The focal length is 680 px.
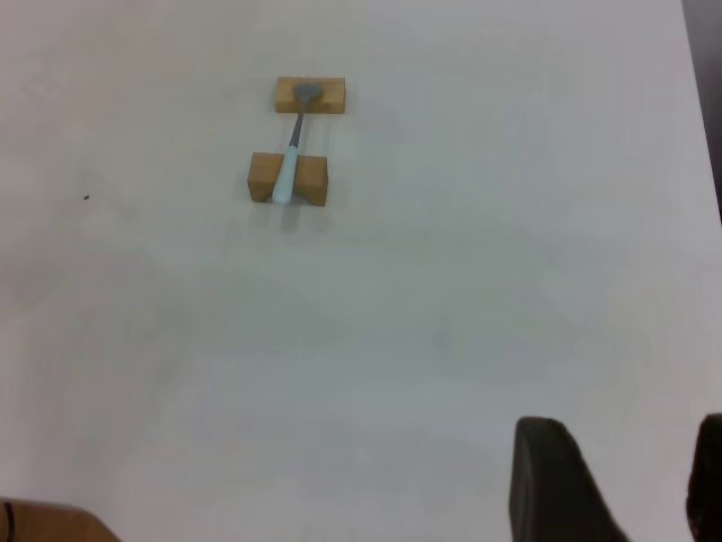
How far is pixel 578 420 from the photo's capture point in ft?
1.591

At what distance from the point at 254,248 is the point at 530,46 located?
340mm

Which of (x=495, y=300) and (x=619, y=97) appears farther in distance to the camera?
(x=619, y=97)

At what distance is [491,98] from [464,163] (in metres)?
0.081

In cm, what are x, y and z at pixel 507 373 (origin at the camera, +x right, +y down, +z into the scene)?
(11.1, 7.0, 50.3)

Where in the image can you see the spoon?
(291, 158)

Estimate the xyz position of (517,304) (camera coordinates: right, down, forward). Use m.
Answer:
(0.125, 0.021, 0.531)

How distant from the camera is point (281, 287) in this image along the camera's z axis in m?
0.540

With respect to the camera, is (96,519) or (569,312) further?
(569,312)

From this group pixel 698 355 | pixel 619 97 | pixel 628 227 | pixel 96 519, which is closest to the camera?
pixel 96 519

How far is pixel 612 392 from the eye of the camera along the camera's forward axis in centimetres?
49.5

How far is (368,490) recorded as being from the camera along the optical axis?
46.2cm

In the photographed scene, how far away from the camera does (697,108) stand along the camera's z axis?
0.628 m

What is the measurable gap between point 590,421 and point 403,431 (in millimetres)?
132

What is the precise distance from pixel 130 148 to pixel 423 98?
268 millimetres

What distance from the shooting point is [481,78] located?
0.649 m

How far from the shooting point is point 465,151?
0.606m

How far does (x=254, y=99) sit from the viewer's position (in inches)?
25.13
